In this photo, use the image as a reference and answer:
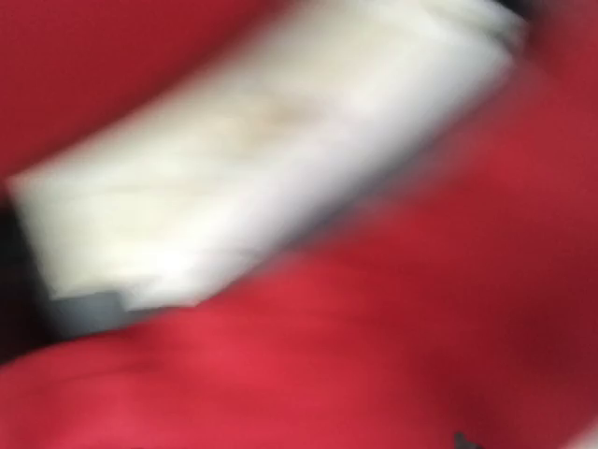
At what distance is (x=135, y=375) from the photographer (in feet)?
0.589

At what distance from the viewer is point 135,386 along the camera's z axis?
0.177 metres

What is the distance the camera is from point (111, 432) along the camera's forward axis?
16.8 cm

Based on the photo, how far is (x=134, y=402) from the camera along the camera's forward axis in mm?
174

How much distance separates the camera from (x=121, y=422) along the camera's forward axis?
17.0 centimetres

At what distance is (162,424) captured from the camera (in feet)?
0.564

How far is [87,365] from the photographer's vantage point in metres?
0.177

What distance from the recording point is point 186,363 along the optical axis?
0.186m

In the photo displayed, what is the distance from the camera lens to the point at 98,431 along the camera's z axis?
16.8cm
